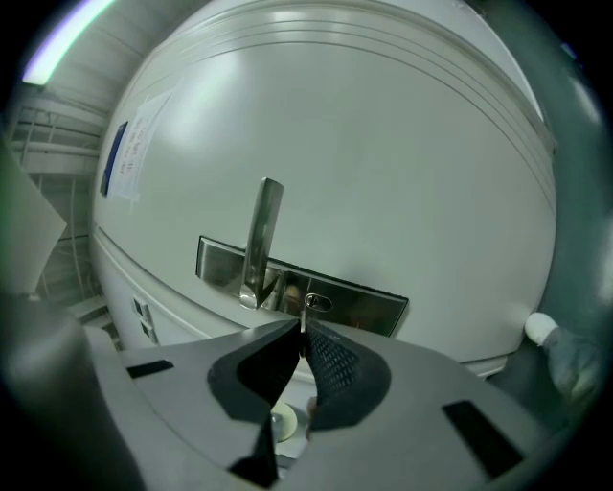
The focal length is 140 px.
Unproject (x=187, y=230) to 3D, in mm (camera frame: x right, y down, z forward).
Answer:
(-203, -31, 205)

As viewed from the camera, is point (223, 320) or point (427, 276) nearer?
point (427, 276)

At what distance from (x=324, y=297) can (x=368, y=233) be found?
0.101 meters

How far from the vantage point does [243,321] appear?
21.5 cm

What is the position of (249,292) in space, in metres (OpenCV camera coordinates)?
(-0.056, 0.042, 0.134)

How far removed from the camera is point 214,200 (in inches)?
7.59

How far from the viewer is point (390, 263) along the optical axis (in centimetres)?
17.8

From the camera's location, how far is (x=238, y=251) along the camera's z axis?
19.1 cm

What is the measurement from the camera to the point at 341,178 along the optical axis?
171 millimetres

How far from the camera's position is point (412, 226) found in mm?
168

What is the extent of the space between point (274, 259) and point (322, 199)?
0.101 meters

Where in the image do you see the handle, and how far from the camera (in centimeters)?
(261,239), 12.5 centimeters

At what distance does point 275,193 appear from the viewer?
0.122m

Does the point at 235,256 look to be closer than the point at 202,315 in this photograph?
Yes

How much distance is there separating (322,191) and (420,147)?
0.165 meters

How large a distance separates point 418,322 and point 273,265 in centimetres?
24.6

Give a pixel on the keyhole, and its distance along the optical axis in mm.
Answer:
(316, 302), 186 mm

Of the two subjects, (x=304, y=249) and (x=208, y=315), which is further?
(x=208, y=315)

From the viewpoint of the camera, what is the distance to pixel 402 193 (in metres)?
0.164

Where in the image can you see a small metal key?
(304, 319)
